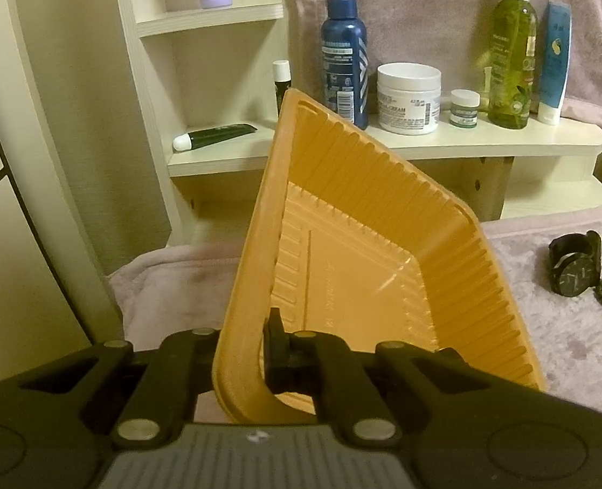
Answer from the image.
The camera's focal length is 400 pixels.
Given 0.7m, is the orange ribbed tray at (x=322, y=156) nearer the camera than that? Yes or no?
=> Yes
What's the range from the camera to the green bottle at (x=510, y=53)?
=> Roughly 32.2cm
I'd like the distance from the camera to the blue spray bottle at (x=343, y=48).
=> Roughly 31.4cm
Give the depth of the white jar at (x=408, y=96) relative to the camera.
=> Roughly 33.4cm
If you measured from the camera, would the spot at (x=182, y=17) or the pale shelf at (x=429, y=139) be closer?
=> The spot at (x=182, y=17)
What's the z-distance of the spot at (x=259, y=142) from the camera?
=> Roughly 36.2cm
